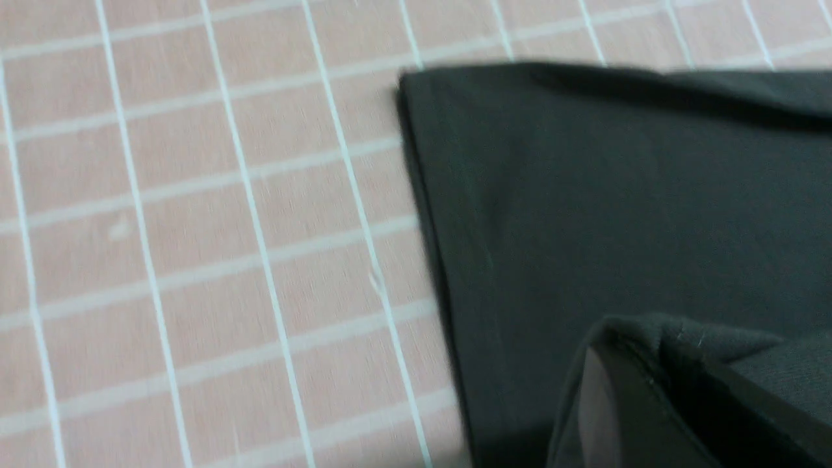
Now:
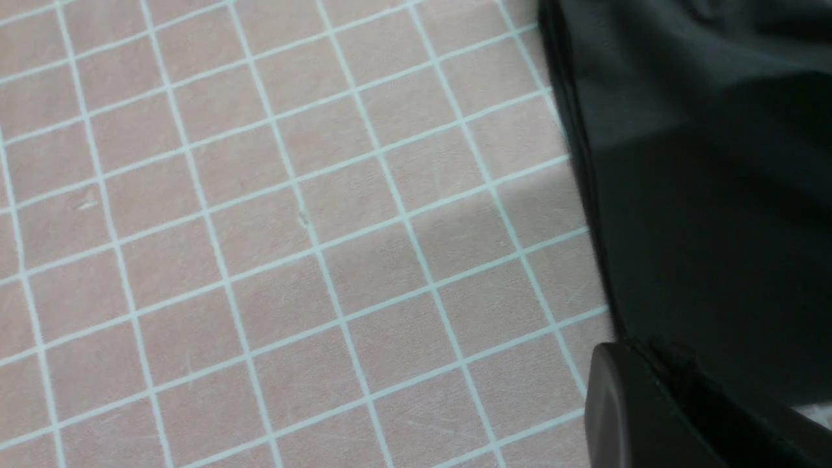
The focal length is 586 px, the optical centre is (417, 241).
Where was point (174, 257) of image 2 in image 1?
[225, 308]
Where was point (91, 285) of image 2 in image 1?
[122, 331]
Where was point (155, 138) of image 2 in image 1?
[206, 157]
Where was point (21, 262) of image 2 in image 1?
[33, 298]
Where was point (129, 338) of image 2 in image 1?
[166, 401]
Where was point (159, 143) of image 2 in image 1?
[212, 165]
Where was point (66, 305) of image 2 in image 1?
[89, 354]
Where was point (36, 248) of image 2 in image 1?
[52, 281]
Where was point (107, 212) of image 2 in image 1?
[144, 244]
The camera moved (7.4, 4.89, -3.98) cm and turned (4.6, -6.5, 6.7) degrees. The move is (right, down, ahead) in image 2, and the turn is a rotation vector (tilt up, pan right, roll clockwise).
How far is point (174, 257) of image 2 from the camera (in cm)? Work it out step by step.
Same point in image 1: (225, 308)
Lens distortion: small
Without the rotation = (225, 308) rotated by (-4.6, 6.5, -6.7) degrees = (306, 371)
Parallax in x = 306 - 174 = 132 px
Pixels from centre = 306 - 417 = -111 px
Depth = (focal length * move right - pixels from centre * move ahead) / parallax = (586 * 7.4 - (-111) * (-3.98)) / 132 = (4336.4 - 441.78) / 132 = 3894.62 / 132 = 29.5 cm
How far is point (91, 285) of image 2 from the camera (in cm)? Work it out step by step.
Same point in image 1: (122, 331)
Lens distortion: small
Without the rotation = (122, 331) rotated by (-4.6, 6.5, -6.7) degrees = (211, 404)
Parallax in x = 211 - 91 = 120 px
Pixels from centre = 211 - 417 = -206 px
Depth = (focal length * move right - pixels from centre * move ahead) / parallax = (586 * 7.4 - (-206) * (-3.98)) / 120 = (4336.4 - 819.88) / 120 = 3516.52 / 120 = 29.3 cm
